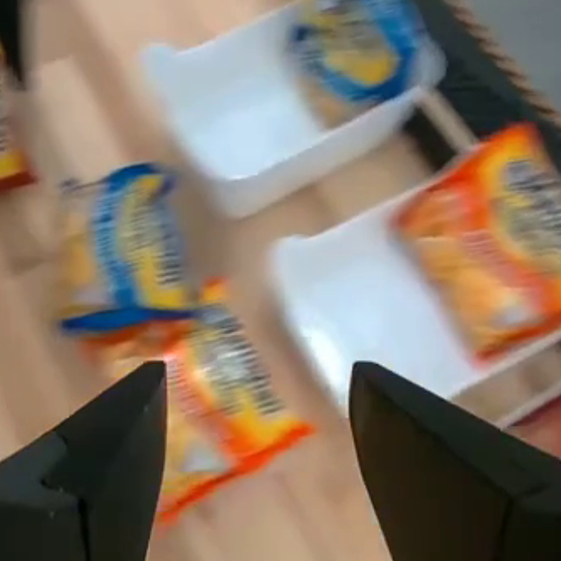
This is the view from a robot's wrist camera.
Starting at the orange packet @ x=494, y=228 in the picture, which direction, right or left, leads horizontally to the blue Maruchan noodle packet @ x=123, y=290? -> left
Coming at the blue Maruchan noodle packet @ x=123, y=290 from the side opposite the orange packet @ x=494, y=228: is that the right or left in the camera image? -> left
